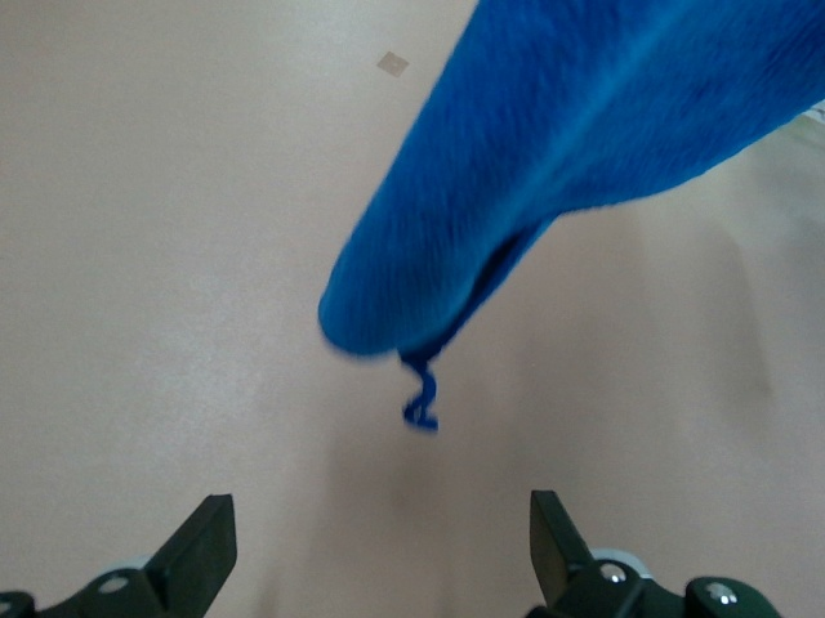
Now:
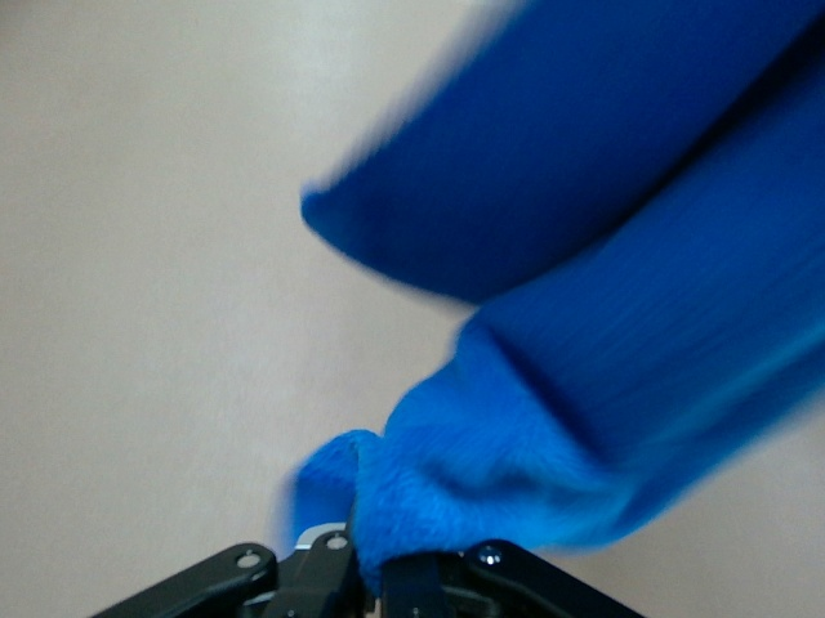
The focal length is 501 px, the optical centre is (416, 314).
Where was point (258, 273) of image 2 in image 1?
[200, 160]
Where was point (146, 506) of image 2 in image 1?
[17, 366]
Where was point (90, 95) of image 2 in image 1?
out of view
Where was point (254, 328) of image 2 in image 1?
[183, 213]
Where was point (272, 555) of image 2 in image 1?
on the gripper
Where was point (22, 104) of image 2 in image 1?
out of view
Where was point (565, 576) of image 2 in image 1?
on the gripper
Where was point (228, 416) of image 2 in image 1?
[134, 293]
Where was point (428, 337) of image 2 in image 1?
hidden
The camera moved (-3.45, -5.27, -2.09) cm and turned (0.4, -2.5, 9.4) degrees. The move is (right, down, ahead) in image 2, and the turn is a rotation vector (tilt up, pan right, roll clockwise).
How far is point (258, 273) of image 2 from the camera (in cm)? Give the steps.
In image 1: (200, 160)
Lens distortion: small
With the camera's turn undone = (200, 160) rotated by (-0.4, 2.5, -9.4) degrees = (204, 201)
Parallax in y = 201 − 273 = -72 px
Pixels from centre = 201 − 314 = -113 px
Depth = (focal length × move down − pixels from centre × move ahead) ÷ parallax = (501 × (-5.27) − (-113) × (-2.09)) ÷ (-72) = (-2640.27 − 236.17) ÷ (-72) = -2876.44 ÷ (-72) = 40.0 cm
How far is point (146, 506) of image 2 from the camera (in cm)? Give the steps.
In image 1: (17, 366)
Lens distortion: small
With the camera's turn undone = (17, 366) rotated by (-0.4, 2.5, -9.4) degrees = (65, 429)
Parallax in x = 65 − 146 = -81 px
Pixels from centre = 65 − 416 = -351 px
Depth = (focal length × move right − pixels from centre × move ahead) ÷ parallax = (501 × (-3.45) − (-351) × (-2.09)) ÷ (-81) = (-1728.45 − 733.59) ÷ (-81) = -2462.04 ÷ (-81) = 30.4 cm
